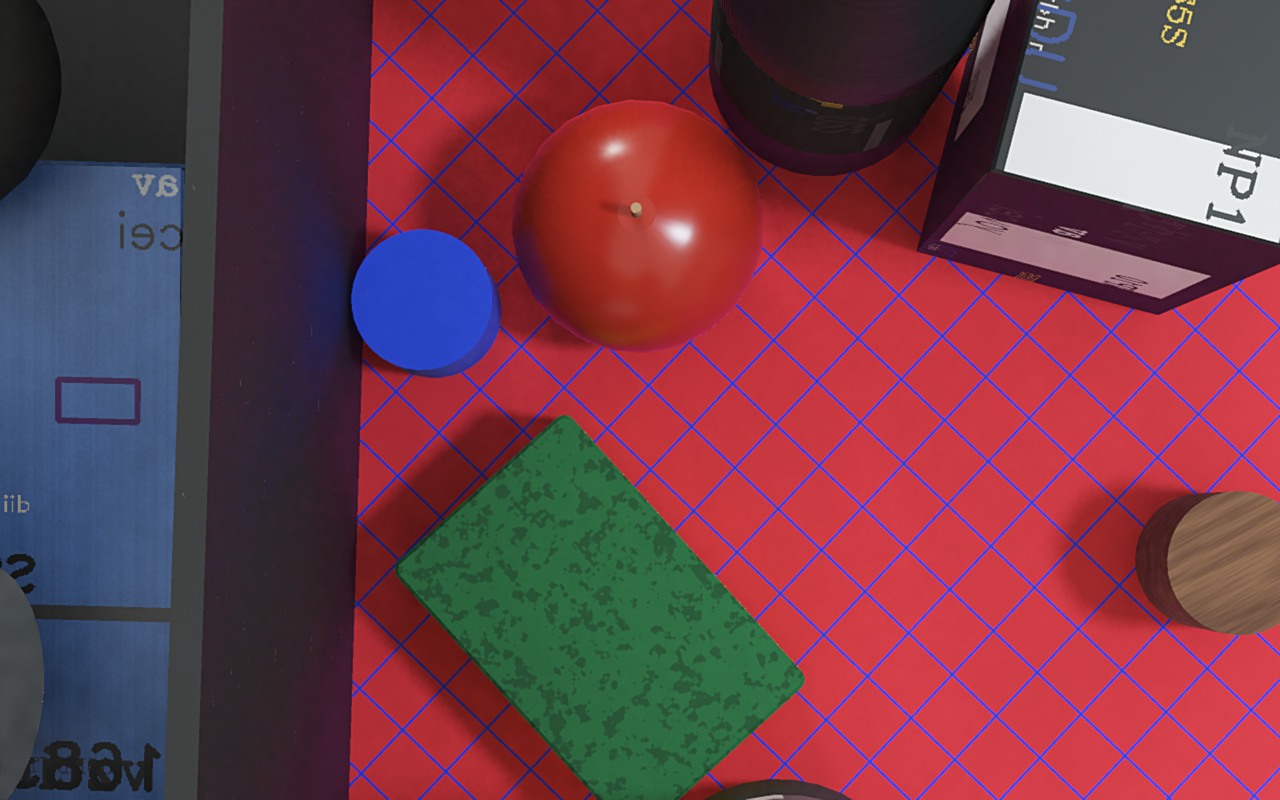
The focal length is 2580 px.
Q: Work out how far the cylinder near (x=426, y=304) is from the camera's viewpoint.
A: 25.1 inches
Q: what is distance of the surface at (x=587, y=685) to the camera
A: 25.1 inches
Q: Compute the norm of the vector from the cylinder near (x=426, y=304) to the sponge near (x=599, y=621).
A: 3.5 inches
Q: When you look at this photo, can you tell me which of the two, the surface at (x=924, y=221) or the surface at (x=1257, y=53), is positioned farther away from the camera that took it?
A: The surface at (x=924, y=221)
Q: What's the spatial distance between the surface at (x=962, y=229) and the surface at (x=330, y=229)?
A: 5.9 inches
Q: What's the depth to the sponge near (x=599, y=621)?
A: 25.1 inches
